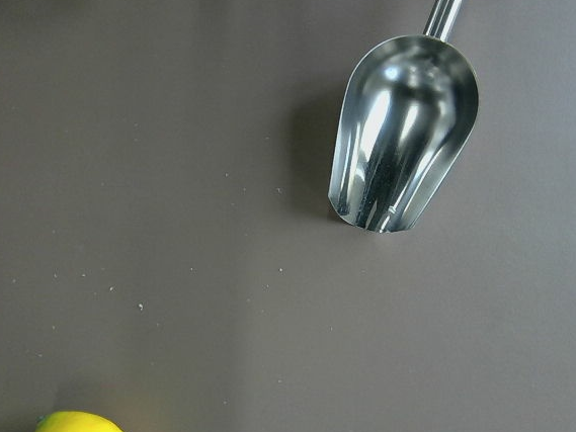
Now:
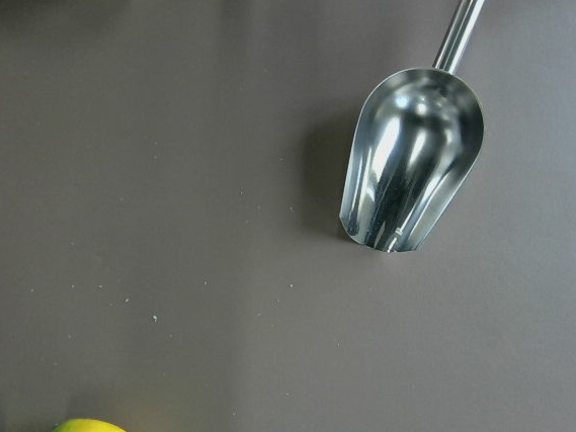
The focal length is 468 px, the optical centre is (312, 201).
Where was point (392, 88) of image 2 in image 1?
[380, 59]
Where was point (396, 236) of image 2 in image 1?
[389, 214]
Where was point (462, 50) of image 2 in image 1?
[453, 15]
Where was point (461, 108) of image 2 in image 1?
[454, 78]
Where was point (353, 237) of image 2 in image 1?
[344, 217]
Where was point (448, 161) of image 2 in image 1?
[442, 135]
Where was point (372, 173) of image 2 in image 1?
[360, 151]
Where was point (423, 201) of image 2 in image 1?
[416, 178]
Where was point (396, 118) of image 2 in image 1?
[386, 91]
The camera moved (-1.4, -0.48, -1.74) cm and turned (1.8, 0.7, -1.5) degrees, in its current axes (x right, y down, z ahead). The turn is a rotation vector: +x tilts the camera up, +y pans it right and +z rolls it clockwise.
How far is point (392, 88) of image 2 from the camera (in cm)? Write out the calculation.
Same point in image 1: (380, 59)
Lens distortion: small
With the camera's turn undone = (380, 59) rotated by (-1.8, -0.7, 1.5) degrees = (377, 77)
Shift in x = 377 - 392 = -15 px
Pixels from centre = 377 - 312 = 65 px
Depth = (focal length * move right - pixels from centre * move ahead) / shift = (468 * (-1.4) - 65 * (-1.74)) / (-15) = (-655.2 - (-113.1)) / (-15) = -542.1 / (-15) = 36.1 cm
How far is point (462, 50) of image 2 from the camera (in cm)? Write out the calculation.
Same point in image 1: (453, 15)
Lens distortion: small
With the camera's turn undone = (453, 15) rotated by (-1.8, -0.7, 1.5) degrees = (450, 36)
Shift in y = 36 - 50 = -14 px
Pixels from centre = 36 - 201 = -165 px
Depth = (focal length * move down - pixels from centre * move ahead) / shift = (468 * (-0.48) - (-165) * (-1.74)) / (-14) = (-224.64 - 287.1) / (-14) = -511.74 / (-14) = 36.6 cm
